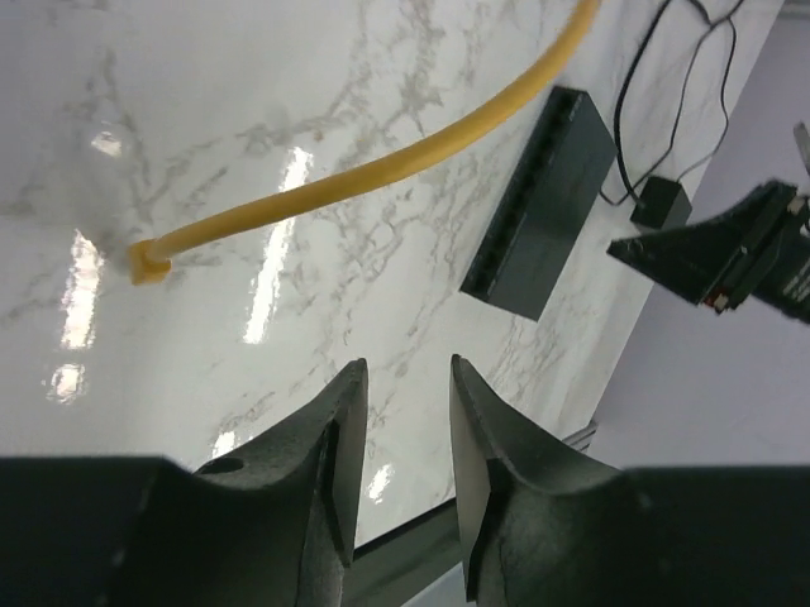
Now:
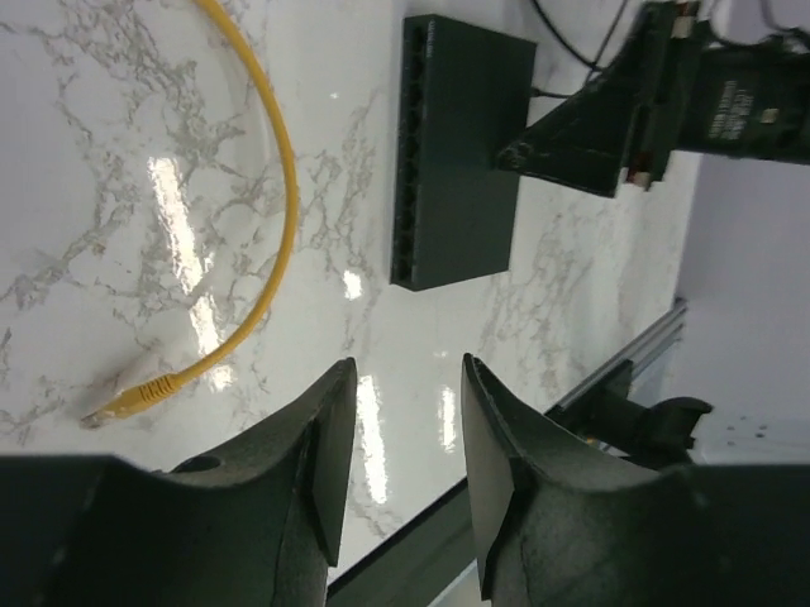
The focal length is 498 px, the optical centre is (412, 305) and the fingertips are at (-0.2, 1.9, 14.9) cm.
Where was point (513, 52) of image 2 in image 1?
[606, 150]
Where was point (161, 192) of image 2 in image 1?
[377, 117]
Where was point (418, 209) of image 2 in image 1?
[516, 233]
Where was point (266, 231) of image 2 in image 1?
[414, 195]
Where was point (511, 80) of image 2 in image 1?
[595, 173]
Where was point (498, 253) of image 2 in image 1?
[537, 302]
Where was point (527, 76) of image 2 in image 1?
[603, 175]
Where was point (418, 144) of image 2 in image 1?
[534, 182]
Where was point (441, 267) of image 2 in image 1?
[507, 291]
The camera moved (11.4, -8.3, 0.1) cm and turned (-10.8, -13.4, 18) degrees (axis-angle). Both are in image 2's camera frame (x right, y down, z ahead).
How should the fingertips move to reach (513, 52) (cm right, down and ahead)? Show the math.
Match in image 1: (606, 150)
Lens distortion: small
With the camera's turn undone = (606, 150) rotated by (10.8, 13.4, -18) degrees = (692, -76)
Disparity in x = 692 - 513 = 179 px
Pixels from centre = 692 - 412 = 280 px
Depth = (focal length × move right - pixels from centre × move ahead) / disparity = (498 × 11.4 - 280 × 0.1) / 179 = (5677.2 - 28) / 179 = 5649.2 / 179 = 31.6 cm
Right of the camera ≈ 6.5 cm
Down from the camera ≈ -16.2 cm
From the fingertips = (right, down, depth) - fingertips = (6.5, -16.2, 31.6) - (-0.2, 1.9, 14.9) = (6.7, -18.1, 16.7) cm
Between the fingers? no
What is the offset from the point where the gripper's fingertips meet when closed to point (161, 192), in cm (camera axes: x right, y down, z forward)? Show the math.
Match in image 1: (377, 117)
Lens distortion: small
With the camera's turn undone = (377, 117) rotated by (10.8, 13.4, -18) degrees = (417, 6)
Disparity in x = 417 - 161 = 256 px
Pixels from centre = 417 - 412 = 5 px
Depth = (focal length × move right - pixels from centre × move ahead) / disparity = (498 × 11.4 - 5 × 0.1) / 256 = (5677.2 - 0.5) / 256 = 5676.7 / 256 = 22.2 cm
Right of the camera = (x - centre x) × depth / focal length = (161 - 412) × 22.2 / 498 = -11.2 cm
Down from the camera = (y - centre y) × depth / focal length = (192 - 305) × 22.2 / 498 = -5.0 cm
From the fingertips = (right, down, depth) - fingertips = (-11.2, -5.0, 22.2) - (-0.2, 1.9, 14.9) = (-11.0, -6.9, 7.3) cm
Between the fingers? no
